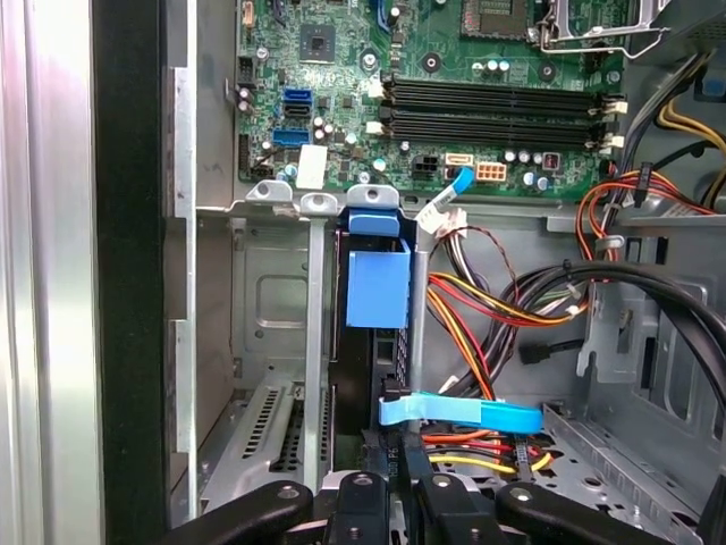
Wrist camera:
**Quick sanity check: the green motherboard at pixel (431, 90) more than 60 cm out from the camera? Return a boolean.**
False

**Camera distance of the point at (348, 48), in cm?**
Roughly 27.8 cm from the viewpoint.

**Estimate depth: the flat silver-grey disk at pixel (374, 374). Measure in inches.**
It's 6.3 in away.

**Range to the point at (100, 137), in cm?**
Somewhere near 12.7 cm.

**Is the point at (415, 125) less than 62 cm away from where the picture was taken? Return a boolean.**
True

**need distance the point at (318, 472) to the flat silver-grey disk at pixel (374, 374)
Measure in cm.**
Just about 4.2 cm.

